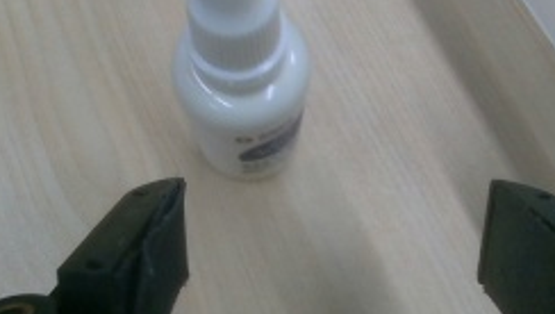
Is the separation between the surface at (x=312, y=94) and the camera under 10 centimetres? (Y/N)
N

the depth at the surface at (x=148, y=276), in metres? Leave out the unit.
0.076

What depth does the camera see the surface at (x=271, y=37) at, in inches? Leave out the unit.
3.9

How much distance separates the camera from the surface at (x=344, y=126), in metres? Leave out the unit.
0.157

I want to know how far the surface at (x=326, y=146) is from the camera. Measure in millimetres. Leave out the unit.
155

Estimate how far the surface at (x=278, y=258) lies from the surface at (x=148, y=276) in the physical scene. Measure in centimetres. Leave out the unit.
7.3

